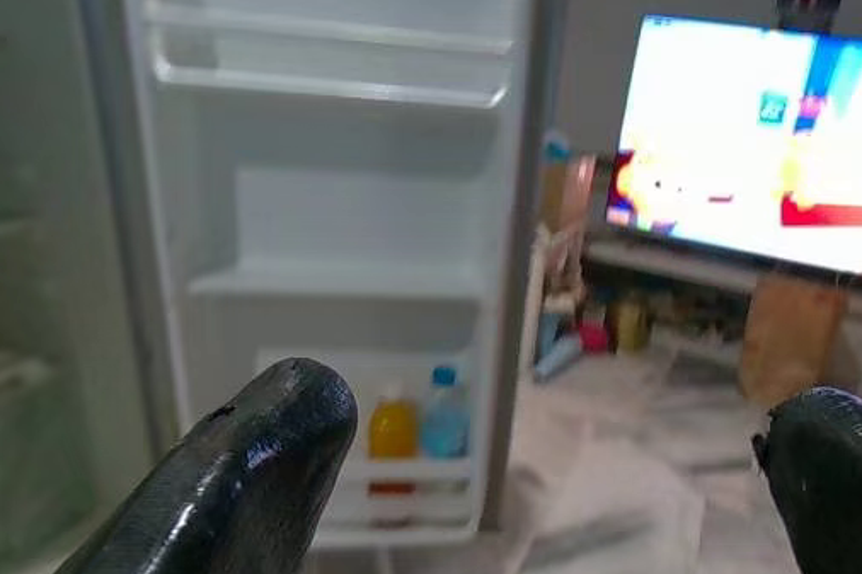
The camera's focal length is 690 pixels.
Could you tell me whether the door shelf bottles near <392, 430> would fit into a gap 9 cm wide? Yes
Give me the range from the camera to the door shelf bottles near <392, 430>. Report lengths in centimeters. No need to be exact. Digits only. 85
